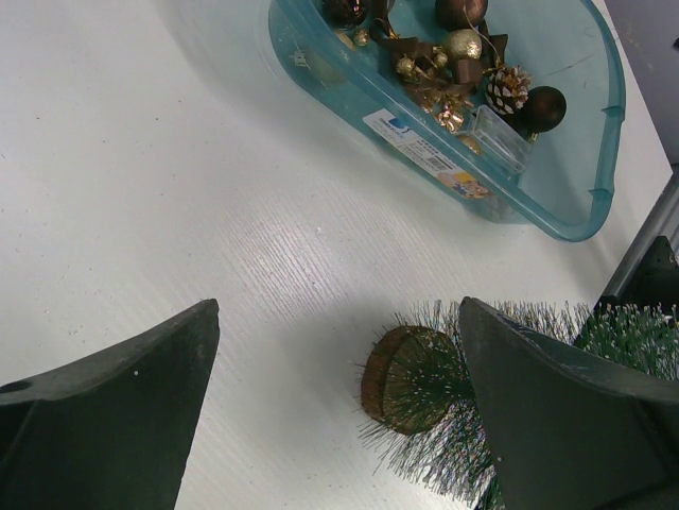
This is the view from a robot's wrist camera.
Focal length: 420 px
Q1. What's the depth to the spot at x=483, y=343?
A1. 0.123 meters.

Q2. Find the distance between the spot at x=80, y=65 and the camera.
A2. 0.244 meters.

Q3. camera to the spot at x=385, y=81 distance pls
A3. 0.257 meters.

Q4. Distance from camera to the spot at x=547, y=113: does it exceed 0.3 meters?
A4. Yes.

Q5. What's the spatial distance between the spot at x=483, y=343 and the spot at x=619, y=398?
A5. 0.060 meters.

